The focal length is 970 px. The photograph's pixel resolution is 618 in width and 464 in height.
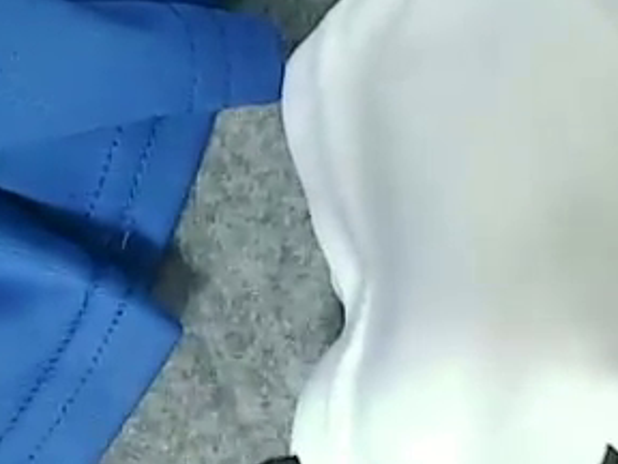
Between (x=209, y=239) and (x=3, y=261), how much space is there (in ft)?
0.13

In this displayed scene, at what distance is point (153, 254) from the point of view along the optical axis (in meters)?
0.19

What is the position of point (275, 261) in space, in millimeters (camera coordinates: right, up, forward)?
(-7, -6, 191)

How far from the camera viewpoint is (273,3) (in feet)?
0.60

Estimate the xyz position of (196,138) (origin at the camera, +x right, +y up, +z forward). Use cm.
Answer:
(-2.1, 1.7, 18.5)

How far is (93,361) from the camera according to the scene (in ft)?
0.60

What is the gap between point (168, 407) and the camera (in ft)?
0.66

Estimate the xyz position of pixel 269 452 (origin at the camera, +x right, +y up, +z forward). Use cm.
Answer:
(-0.8, -4.5, 19.7)

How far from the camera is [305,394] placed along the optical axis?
0.19 meters

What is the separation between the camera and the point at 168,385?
0.20 metres

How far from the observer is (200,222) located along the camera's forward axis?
0.19 meters

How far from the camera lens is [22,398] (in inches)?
7.29

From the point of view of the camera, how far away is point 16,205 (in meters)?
0.18

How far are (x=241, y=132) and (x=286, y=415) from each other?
0.06m
